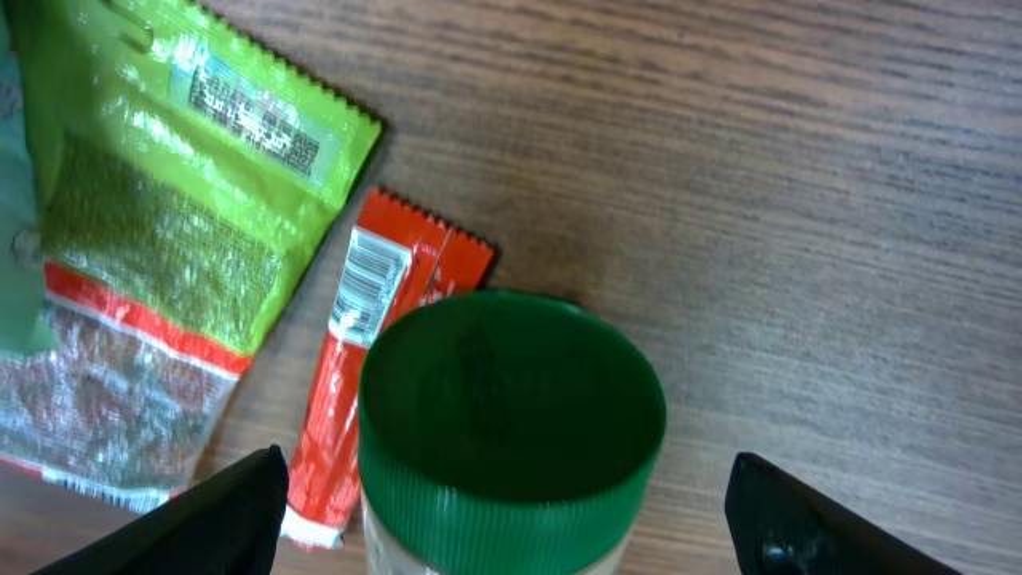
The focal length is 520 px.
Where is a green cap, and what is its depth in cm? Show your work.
Location: (513, 412)
Endpoints: (361, 433), (663, 433)
Size in pixels = 663 - 361 = 302 px
Real size ~ 5.9 cm
Distance = focal length * real size / size in pixels = 520 * 5.9 / 302 = 10.2 cm
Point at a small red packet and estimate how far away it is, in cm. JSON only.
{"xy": [417, 262], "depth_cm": 13.3}
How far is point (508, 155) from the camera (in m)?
0.121
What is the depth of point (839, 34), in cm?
10.1
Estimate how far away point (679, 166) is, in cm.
11.8
